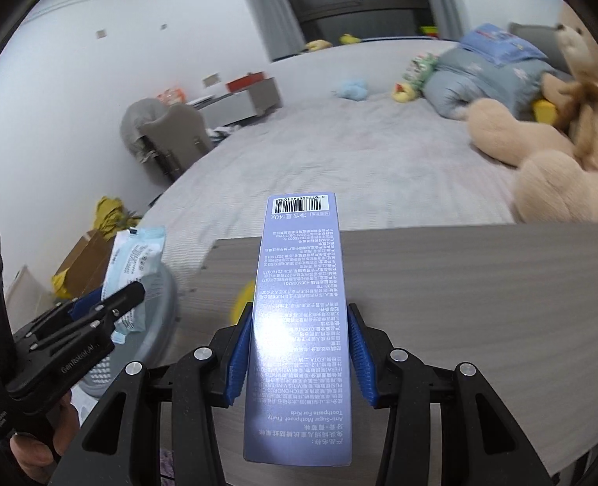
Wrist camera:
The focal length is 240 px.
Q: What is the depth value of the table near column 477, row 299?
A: approximately 7.2 in
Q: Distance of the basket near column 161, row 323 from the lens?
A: approximately 10.0 in
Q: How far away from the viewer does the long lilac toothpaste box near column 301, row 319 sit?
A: approximately 4.0 in
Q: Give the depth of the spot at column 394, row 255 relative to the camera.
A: approximately 10.2 in
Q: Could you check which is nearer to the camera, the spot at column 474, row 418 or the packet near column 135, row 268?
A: the spot at column 474, row 418
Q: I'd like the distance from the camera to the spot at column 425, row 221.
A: approximately 16.5 in
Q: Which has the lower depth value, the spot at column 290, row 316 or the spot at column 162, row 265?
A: the spot at column 290, row 316
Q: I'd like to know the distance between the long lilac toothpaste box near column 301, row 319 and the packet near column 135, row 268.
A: approximately 5.9 in
